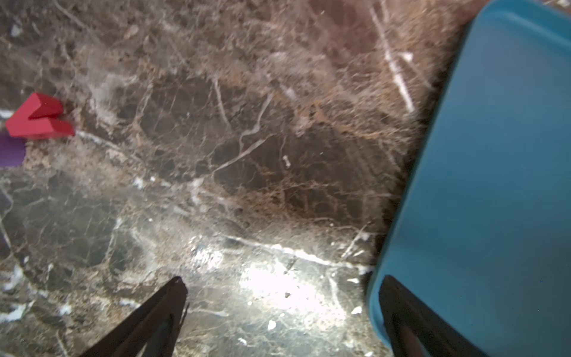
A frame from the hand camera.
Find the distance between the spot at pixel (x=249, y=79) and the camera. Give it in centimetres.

15.5 centimetres

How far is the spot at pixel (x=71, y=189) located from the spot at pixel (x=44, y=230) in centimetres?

3.4 centimetres

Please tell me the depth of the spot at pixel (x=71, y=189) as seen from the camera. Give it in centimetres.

14.9 centimetres

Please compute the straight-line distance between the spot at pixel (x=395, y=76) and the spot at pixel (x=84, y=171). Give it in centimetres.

24.9 centimetres

